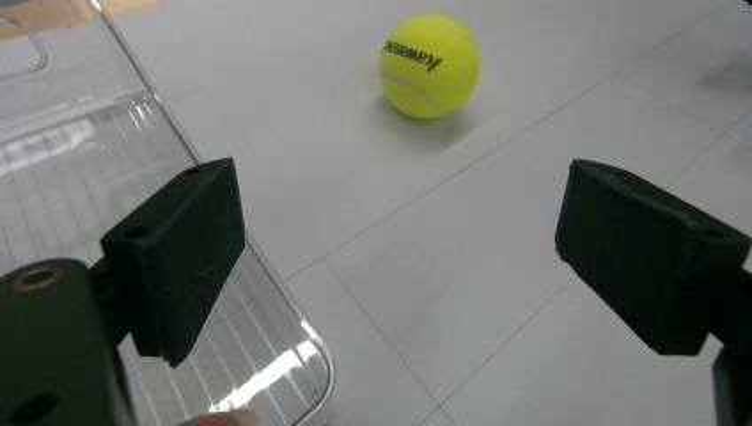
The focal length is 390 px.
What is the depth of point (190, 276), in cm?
7.7
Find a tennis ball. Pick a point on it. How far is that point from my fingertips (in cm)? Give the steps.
Where the fingertips would meet: at (393, 196), depth ≈ 10.8 cm
Tennis ball: at (430, 61), depth ≈ 22.9 cm
Ahead = object depth - fingertip depth = 22.9 - 10.8 = 12.1 cm
Right of the fingertips ≈ 2.7 cm
Down from the fingertips ≈ -8.6 cm
Total distance = √(ahead² + right² + down²) = √(12.1² + 2.7² + (-8.6)²) = 15.1 cm
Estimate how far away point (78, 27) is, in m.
0.313
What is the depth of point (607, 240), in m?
0.083
